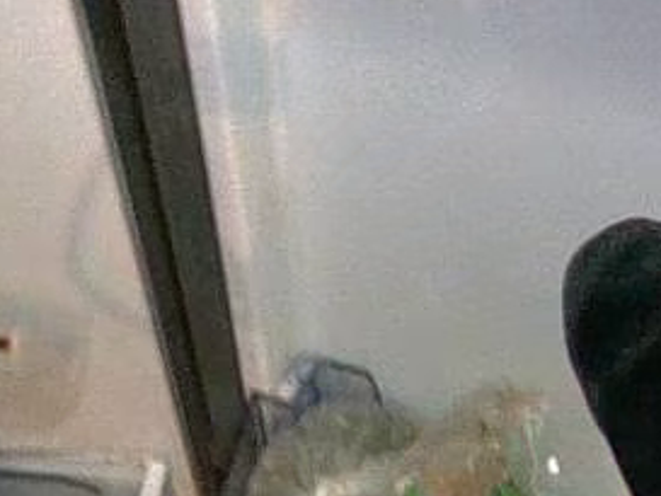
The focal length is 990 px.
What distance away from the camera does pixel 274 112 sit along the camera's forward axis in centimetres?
34.5

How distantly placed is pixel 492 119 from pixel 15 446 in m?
0.333

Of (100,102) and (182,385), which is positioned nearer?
(100,102)

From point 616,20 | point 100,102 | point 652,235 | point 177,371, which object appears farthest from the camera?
point 177,371

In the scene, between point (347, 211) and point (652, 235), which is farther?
point (347, 211)

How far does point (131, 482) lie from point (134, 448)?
2.1 cm

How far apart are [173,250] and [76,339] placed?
3.55 inches

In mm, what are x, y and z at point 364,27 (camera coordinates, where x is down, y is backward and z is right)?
(-69, -316, 10)

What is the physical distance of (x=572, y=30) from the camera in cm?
30.6

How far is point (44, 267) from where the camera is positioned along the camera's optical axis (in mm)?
430

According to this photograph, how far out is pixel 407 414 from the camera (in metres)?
0.431

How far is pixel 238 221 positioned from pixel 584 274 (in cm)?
28.0

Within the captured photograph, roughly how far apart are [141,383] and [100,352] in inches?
1.14

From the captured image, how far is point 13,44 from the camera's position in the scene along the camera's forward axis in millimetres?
350

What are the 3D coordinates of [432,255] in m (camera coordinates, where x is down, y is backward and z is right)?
(0.003, -0.379, 0.036)

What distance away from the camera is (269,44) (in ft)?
1.065

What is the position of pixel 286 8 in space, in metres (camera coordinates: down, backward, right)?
(-0.076, -0.314, -0.015)

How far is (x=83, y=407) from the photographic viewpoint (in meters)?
0.504

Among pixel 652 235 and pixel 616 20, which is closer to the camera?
pixel 652 235

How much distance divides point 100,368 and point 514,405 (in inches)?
7.78

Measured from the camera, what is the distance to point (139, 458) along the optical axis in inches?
21.01

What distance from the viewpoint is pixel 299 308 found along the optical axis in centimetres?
41.5

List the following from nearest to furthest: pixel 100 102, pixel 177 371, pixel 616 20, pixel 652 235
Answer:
pixel 652 235, pixel 616 20, pixel 100 102, pixel 177 371
